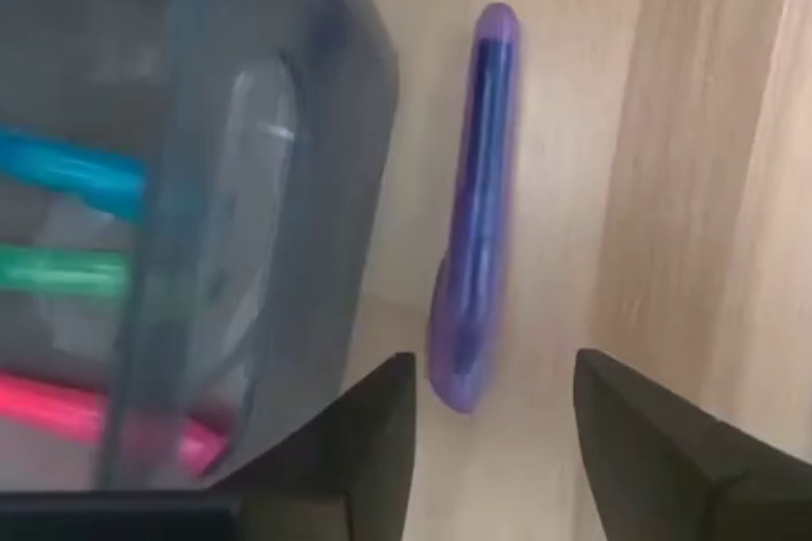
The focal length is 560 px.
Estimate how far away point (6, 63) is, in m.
0.152
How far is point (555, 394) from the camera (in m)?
0.128
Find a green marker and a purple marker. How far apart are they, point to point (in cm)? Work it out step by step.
Green marker: pixel (38, 272), depth ≈ 14.1 cm
Purple marker: pixel (463, 324), depth ≈ 12.7 cm
Offset across the image ≈ 10.8 cm
Depth offset = 14.1 - 12.7 = 1.4 cm
Distance = √(offset across the image² + depth offset²) = √(10.8² + 1.4²) = 10.9 cm
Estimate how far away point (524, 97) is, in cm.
12.8
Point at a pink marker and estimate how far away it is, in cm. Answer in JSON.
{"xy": [61, 410], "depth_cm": 14.3}
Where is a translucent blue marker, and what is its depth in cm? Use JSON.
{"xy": [92, 173], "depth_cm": 13.2}
